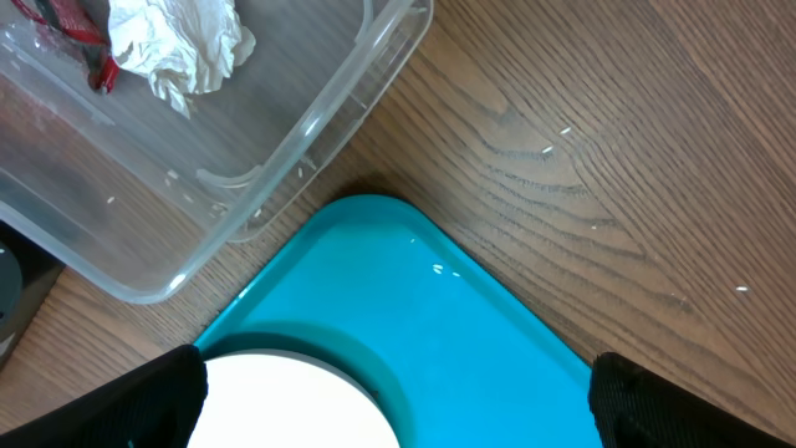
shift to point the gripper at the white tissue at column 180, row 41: left 10 centimetres, then up 7 centimetres
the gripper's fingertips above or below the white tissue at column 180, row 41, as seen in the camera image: below
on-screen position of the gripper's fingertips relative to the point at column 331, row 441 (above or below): above
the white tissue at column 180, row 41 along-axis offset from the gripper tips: 13 centimetres
